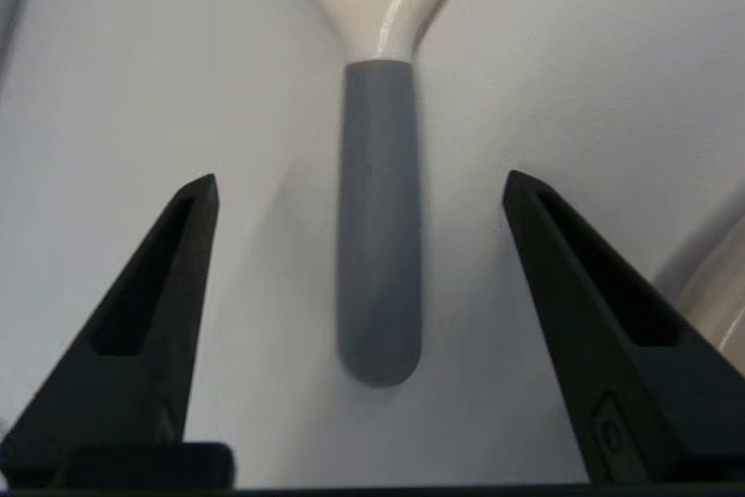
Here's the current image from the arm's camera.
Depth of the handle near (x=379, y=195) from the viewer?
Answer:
Roughly 13.6 cm.
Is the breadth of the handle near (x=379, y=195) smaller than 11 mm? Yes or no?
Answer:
No.
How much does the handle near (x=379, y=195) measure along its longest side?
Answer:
Around 8.8 cm, longest side.
